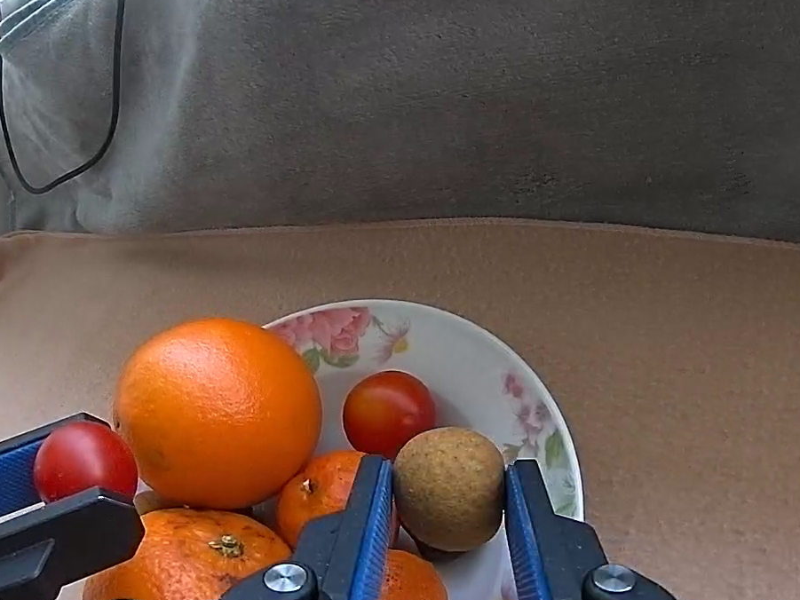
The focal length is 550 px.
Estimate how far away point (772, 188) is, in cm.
17.8
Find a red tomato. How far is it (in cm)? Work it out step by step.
Location: (391, 411)
Edges: (347, 441), (425, 384)
Size in pixels = √((425 − 347)² + (441 − 384)²) = 97 px
Physical size ≈ 3.2 cm
Depth = focal length × physical size ÷ size in pixels = 550 × 3.2 ÷ 97 = 18.1 cm
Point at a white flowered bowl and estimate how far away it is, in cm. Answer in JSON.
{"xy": [484, 353], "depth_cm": 18.2}
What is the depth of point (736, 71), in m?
0.15
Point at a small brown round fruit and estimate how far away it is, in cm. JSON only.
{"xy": [448, 500], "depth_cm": 11.2}
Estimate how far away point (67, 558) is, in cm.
8.7
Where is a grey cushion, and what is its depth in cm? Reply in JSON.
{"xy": [617, 43], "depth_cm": 15.5}
